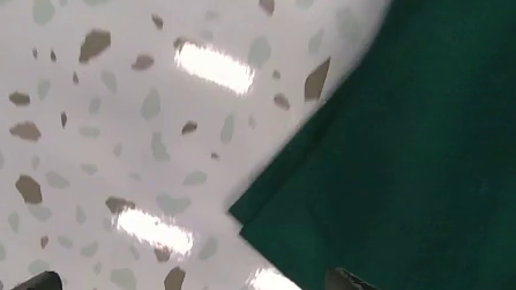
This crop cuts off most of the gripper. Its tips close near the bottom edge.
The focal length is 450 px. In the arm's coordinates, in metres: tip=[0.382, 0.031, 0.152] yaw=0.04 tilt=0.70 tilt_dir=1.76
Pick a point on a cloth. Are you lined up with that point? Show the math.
Cloth: at (431, 181)
Where the gripper would land, going straight down: (230, 210)
Error right in the image ≈ 0.118 m
Error up in the image ≈ 0.020 m
Image right, in the arm's axes = (cos(yaw), sin(yaw)) = (cos(0.04), sin(0.04)) = (0.999, 0.040)
Image up, in the arm's axes = (-sin(yaw), cos(yaw)) = (-0.040, 0.999)
Move = error right · image right + error up · image up = 0.118 · (0.999, 0.040) + 0.020 · (-0.040, 0.999) = (0.117, 0.025) m
New position = tip + move = (0.382, 0.031) + (0.117, 0.025) = (0.499, 0.056) m
Distance to move = √(0.117² + 0.025²) = 0.120 m
Lined up (within 0.02 m)? 0.120 ≥ 0.02, so no
